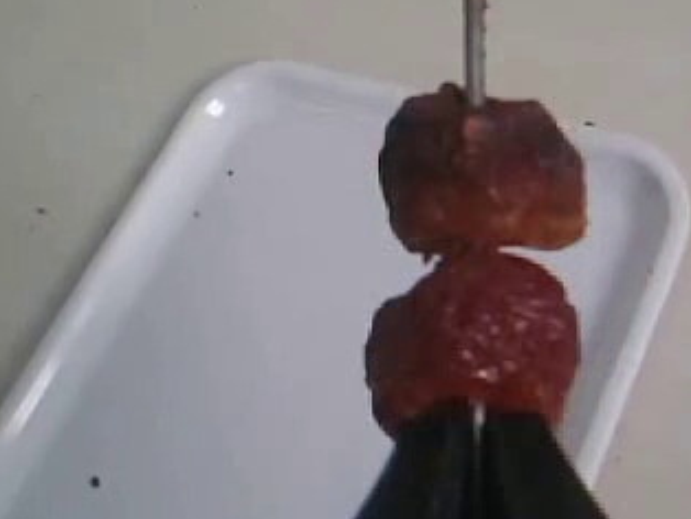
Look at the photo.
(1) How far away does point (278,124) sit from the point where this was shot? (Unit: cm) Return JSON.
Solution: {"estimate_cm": 40.0}
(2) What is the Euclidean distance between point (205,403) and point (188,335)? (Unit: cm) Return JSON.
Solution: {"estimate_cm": 2.7}
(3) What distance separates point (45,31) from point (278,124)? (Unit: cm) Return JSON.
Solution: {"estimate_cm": 13.9}
